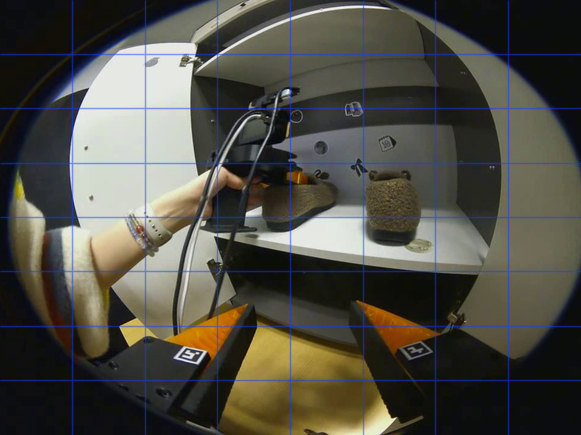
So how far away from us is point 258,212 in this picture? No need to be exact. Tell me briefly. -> Approximately 476 millimeters.
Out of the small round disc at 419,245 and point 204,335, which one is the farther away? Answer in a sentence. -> The small round disc at 419,245, it's more distant.
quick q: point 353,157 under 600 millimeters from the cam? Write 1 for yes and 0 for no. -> 1
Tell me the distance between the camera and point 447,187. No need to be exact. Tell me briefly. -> 323 millimeters from the camera.
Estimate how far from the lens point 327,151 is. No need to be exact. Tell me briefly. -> Depth: 462 millimeters.
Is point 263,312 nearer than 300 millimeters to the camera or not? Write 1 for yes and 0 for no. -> 0
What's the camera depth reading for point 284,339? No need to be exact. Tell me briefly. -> 407 millimeters or so.
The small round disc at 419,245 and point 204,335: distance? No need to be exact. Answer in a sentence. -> I get 245 millimeters.
